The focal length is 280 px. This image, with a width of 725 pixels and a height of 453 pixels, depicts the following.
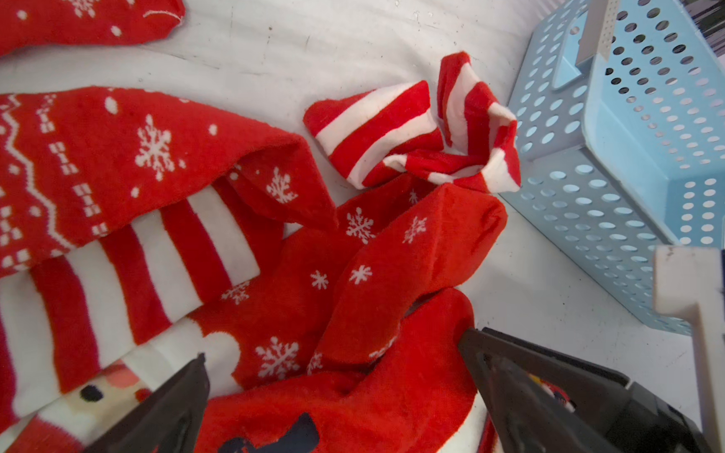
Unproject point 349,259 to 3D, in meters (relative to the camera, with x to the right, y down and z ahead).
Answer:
(-0.008, 0.019, 0.176)

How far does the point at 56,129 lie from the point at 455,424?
0.251 meters

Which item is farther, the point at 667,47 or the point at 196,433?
the point at 667,47

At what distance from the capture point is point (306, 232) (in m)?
0.167

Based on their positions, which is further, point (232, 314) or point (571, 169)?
point (571, 169)

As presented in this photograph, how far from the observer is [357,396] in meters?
0.135

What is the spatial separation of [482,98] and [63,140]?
196mm

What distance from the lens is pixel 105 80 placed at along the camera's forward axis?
0.444ft

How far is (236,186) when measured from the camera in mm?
149

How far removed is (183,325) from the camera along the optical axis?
13.3cm

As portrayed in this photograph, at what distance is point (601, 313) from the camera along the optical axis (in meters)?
0.290

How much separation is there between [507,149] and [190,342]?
7.21 inches

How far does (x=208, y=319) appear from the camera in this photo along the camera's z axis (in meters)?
0.138

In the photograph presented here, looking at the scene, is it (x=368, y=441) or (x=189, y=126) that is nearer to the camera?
(x=189, y=126)

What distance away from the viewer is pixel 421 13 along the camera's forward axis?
23.2 cm

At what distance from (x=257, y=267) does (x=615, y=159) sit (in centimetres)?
40.5

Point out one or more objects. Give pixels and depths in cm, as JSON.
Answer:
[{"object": "socks", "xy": [295, 282], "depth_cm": 16.4}]

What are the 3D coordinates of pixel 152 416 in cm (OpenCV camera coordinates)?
(-5.0, 4.2, 6.6)
